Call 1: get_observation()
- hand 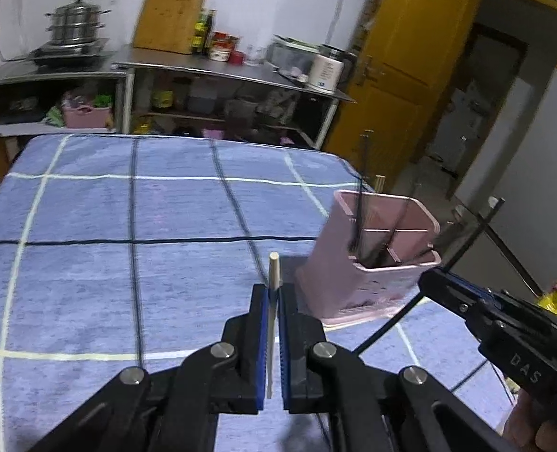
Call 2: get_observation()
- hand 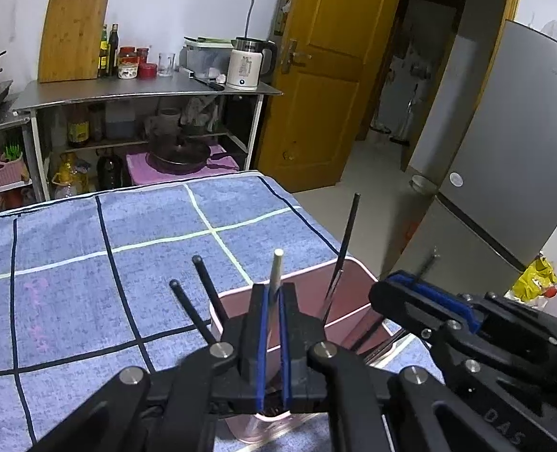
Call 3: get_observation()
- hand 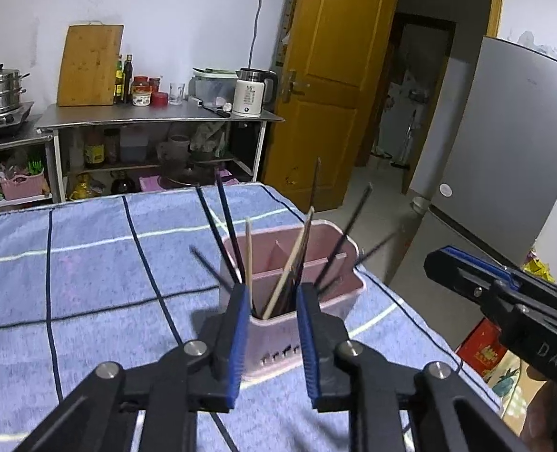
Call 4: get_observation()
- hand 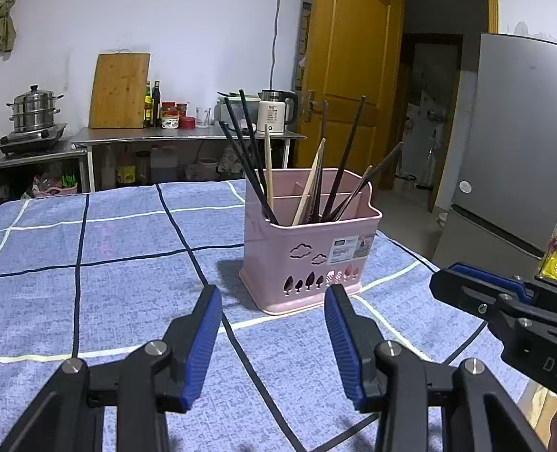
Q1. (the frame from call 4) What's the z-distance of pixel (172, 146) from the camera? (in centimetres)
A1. 156 cm

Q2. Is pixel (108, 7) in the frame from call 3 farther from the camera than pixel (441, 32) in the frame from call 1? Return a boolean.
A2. false

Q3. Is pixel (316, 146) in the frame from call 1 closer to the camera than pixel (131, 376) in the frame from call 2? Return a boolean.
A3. false

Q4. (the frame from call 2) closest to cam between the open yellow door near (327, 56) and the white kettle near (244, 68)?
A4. the white kettle

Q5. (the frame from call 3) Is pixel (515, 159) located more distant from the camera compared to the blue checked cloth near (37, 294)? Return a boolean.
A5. true

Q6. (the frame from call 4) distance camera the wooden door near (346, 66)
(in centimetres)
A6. 159 cm

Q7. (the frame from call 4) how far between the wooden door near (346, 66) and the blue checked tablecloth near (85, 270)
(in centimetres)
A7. 178 cm

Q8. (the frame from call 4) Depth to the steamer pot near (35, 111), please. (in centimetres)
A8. 91 cm

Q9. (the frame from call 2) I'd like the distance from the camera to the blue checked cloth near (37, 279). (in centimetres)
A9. 29 cm

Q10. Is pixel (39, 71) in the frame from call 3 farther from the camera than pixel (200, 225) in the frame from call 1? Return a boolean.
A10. true

